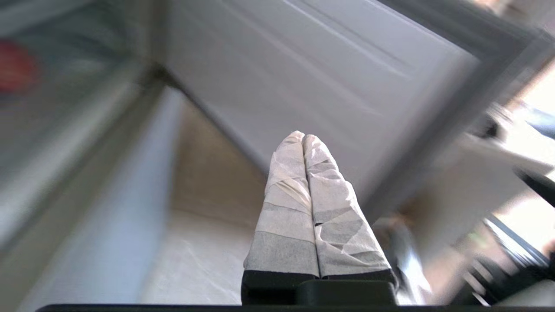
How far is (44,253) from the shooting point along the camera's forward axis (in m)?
0.321

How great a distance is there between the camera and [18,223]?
0.278 meters

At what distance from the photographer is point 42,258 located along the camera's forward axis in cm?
32.2

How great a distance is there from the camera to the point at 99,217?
35.9 centimetres
